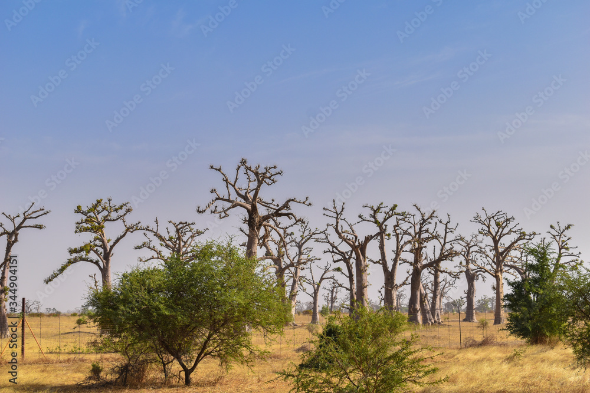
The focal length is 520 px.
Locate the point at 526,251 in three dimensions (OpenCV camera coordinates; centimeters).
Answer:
(1315, 315, 2969)

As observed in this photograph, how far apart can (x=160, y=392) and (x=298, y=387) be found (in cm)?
642

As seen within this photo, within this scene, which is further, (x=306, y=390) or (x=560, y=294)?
(x=560, y=294)

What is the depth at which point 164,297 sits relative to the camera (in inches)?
685

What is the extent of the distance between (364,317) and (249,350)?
23.7 feet

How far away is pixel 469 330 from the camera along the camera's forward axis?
146ft

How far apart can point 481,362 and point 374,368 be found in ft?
34.8

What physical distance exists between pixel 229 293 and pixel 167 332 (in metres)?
2.61

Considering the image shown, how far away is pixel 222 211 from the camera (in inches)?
1224

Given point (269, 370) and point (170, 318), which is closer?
point (170, 318)

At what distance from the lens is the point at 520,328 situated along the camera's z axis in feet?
91.9

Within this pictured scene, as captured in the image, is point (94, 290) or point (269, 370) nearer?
point (94, 290)

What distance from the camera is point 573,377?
53.2 feet

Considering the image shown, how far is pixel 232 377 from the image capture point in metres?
19.7

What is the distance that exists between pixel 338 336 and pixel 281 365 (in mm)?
11165

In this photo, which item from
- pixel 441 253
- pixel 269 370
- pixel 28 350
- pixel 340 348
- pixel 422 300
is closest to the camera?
pixel 340 348

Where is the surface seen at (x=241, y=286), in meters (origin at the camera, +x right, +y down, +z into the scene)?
(-1.81, 3.07, 17.77)

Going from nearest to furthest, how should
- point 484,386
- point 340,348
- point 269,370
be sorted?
point 340,348, point 484,386, point 269,370

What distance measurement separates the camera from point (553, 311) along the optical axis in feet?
55.0

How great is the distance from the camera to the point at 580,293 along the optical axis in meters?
15.8

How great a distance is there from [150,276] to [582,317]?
13.8 metres

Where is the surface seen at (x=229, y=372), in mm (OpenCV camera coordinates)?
(-2620, 7025, 20828)

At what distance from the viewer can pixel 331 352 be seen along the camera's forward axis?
40.6ft
